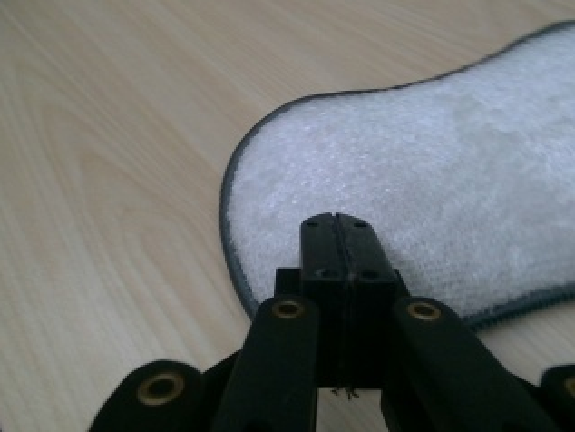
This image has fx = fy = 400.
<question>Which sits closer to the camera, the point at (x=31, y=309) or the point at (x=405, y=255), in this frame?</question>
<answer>The point at (x=405, y=255).</answer>
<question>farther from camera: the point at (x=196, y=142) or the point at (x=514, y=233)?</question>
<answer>The point at (x=196, y=142).</answer>
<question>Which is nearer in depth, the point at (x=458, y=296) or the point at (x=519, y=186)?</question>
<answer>The point at (x=458, y=296).</answer>
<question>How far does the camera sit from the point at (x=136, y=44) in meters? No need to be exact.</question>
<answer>0.20 m.</answer>
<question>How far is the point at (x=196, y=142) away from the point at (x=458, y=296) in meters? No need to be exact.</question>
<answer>0.12 m.</answer>
